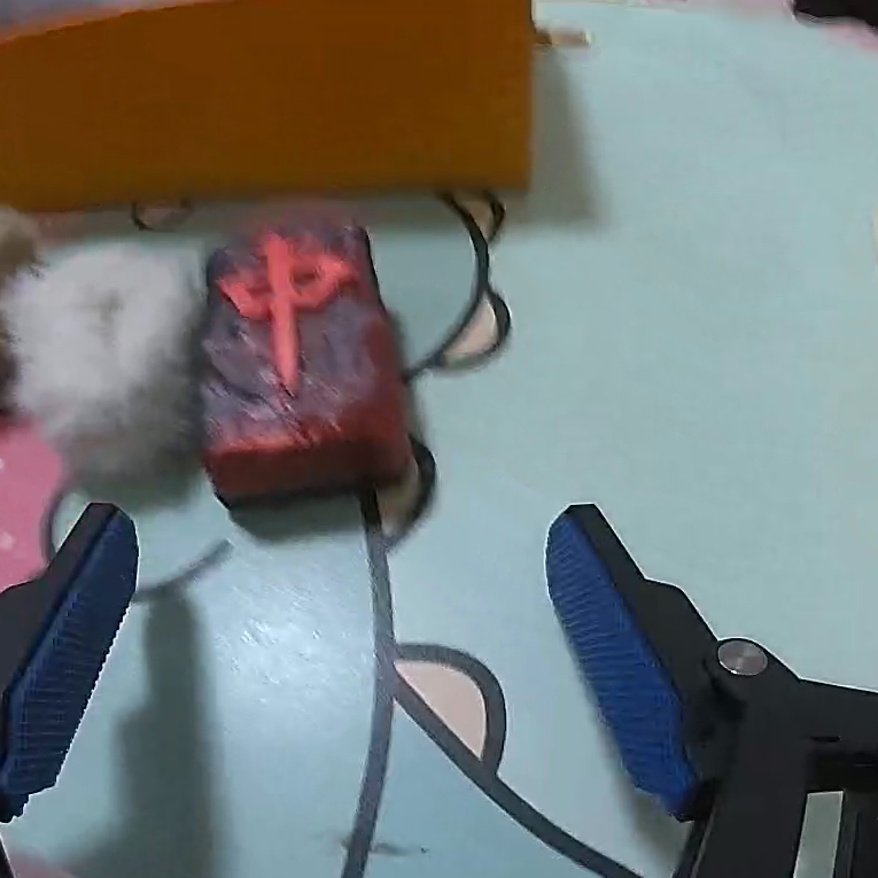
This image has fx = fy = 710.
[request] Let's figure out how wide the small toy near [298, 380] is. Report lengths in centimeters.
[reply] 3.5cm
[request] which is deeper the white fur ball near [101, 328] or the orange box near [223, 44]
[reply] the orange box
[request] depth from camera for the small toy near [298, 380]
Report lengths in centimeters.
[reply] 12.4cm
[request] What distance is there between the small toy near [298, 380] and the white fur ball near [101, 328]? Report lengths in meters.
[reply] 0.042m
